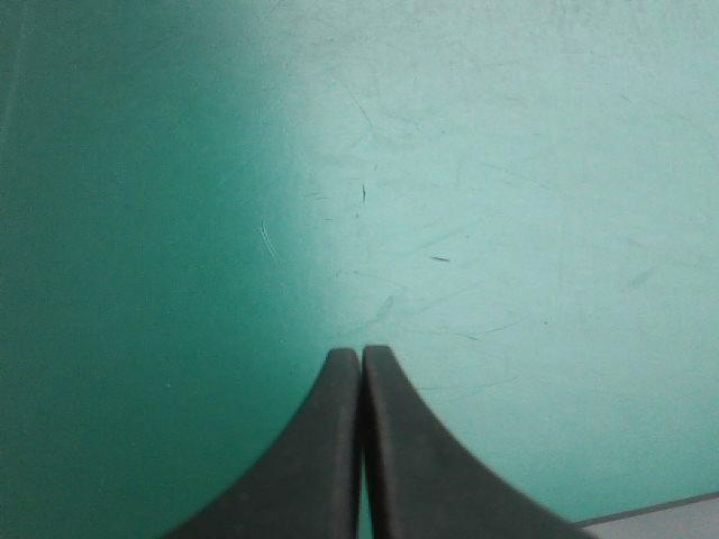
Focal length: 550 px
Prompt: Does the surface at <413, 450> or the counter at <506, 170> sit farther from the camera?
Response: counter at <506, 170>

Prompt: What distance separates the counter at <506, 170> from the surface at <594, 153> in metres? Digits only.
Response: 0.047

Prompt: Report the point-to-point distance between the surface at <536, 263> and the surface at <184, 19>. Measure in metres. Digits only.
Response: 0.218

